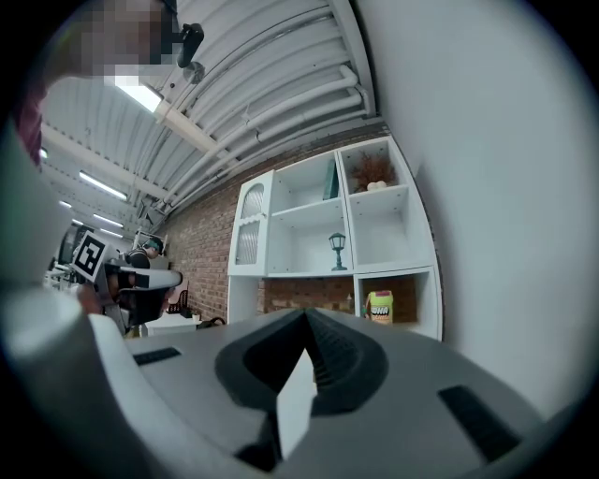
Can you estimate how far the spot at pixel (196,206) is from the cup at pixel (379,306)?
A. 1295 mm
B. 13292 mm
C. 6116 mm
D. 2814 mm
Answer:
D.
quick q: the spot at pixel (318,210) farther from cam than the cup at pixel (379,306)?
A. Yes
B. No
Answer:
A.
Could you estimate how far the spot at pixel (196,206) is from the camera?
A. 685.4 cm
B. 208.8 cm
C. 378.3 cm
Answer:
B.
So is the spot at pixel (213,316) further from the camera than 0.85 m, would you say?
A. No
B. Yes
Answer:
B.
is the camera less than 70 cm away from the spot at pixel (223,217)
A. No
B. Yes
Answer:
A.
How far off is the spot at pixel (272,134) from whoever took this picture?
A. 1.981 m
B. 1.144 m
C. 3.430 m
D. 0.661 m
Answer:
B.
